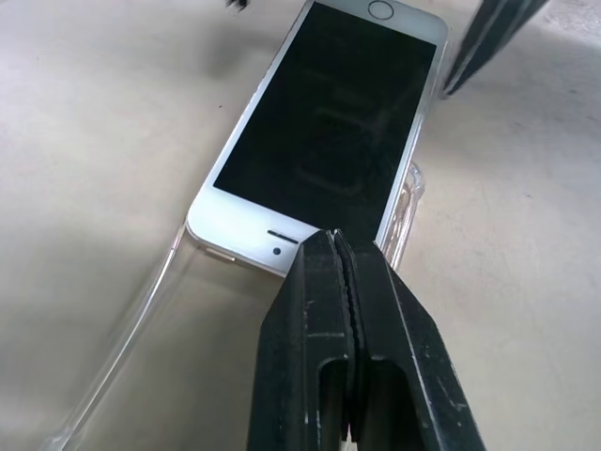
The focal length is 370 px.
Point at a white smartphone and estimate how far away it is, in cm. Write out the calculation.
Position in the image: (314, 159)
Opposite edges: (246, 108), (409, 162)
Apparent size = √((409 − 246)² + (162 − 108)²) = 172 px
Physical size ≈ 5.8 cm
Distance from the camera = focal length × physical size / apparent size = 370 × 5.8 / 172 = 12.5 cm
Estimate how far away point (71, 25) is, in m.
0.147
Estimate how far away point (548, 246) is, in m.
0.124
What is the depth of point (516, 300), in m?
0.113
